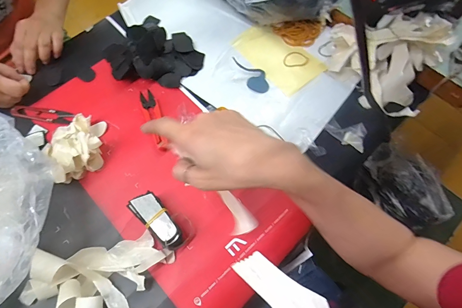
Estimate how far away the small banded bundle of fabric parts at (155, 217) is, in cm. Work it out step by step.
Endpoints: (137, 196), (180, 245)
Physical size ≈ 8.9 cm
Size in the image = √((180 − 137)² + (245 − 196)²) = 65 px
Focal length ≈ 280 px
Distance from the camera = focal length × physical size / size in the image = 280 × 8.9 / 65 = 38.3 cm
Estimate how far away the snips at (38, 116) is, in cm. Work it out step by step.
Endpoints: (10, 109), (72, 119)
Physical size ≈ 10.4 cm
Size in the image = √((72 − 10)² + (119 − 109)²) = 63 px
Distance from the camera = focal length × physical size / size in the image = 280 × 10.4 / 63 = 46.2 cm
